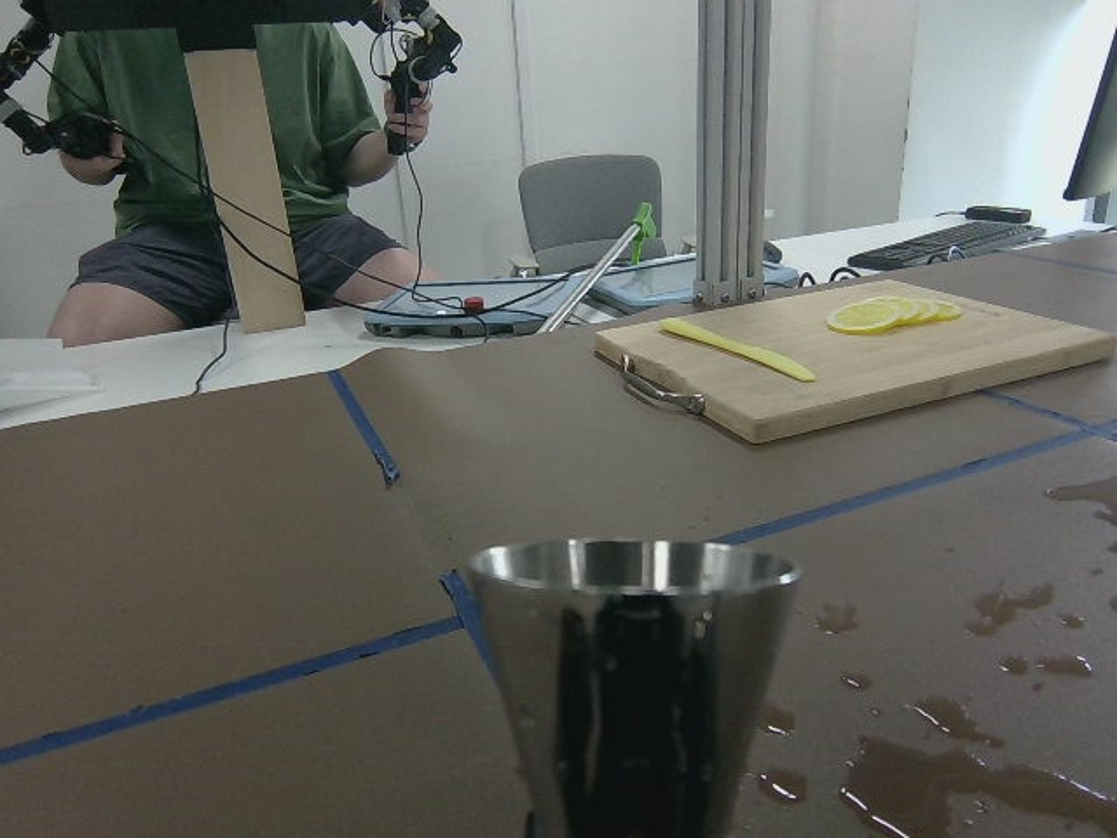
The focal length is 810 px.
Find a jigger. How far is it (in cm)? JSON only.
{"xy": [634, 646], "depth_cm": 15.3}
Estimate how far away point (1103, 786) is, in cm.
25.5
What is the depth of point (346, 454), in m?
0.53
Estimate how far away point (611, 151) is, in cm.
276.2
